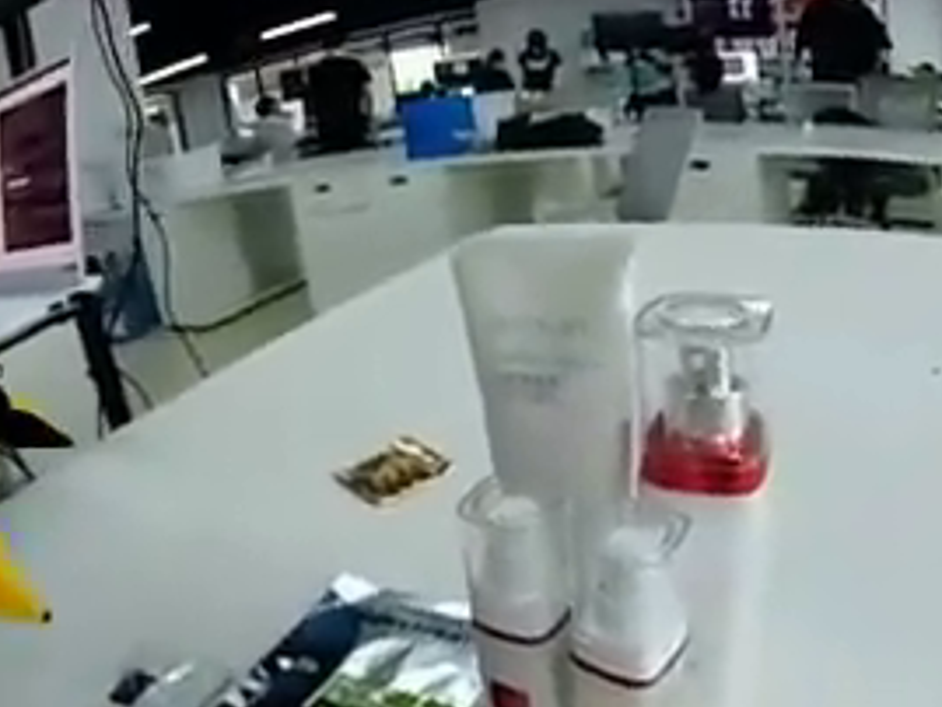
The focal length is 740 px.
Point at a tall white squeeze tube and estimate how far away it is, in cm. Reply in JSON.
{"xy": [544, 288], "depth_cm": 21.6}
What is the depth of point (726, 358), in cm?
19.2
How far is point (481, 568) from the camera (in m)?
0.21
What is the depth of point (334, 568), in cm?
41.0
